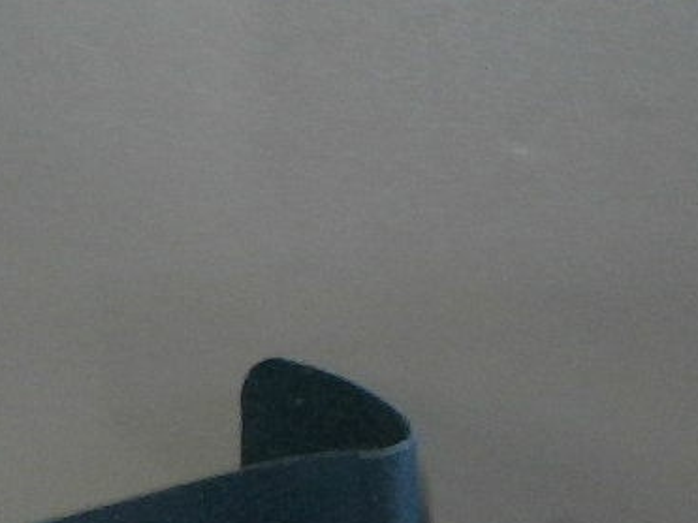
the spot at pixel (636, 155) distance from viewpoint - 17 cm.
the spot at pixel (539, 47) observed depth - 17 cm.
the spot at pixel (126, 158) range from camera - 18 cm.
camera depth of the spot at pixel (595, 258) - 17 cm.
est. distance the spot at pixel (126, 158) to the spot at pixel (548, 74) - 9 cm.
